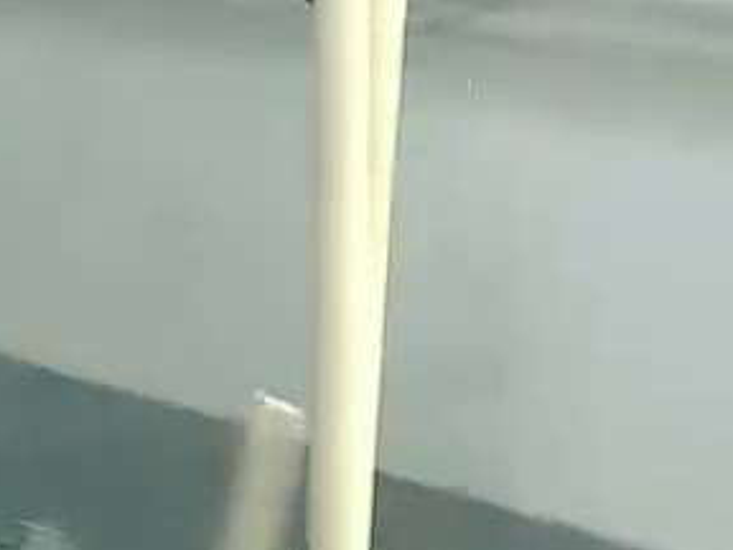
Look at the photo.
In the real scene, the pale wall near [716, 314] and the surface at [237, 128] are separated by 0.244 meters, point to point.
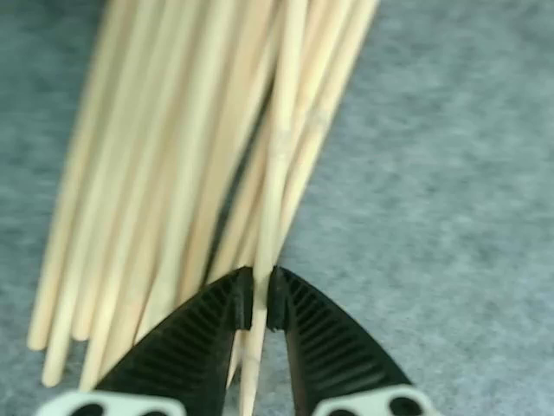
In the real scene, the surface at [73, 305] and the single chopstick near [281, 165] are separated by 0.083 meters, point to point.
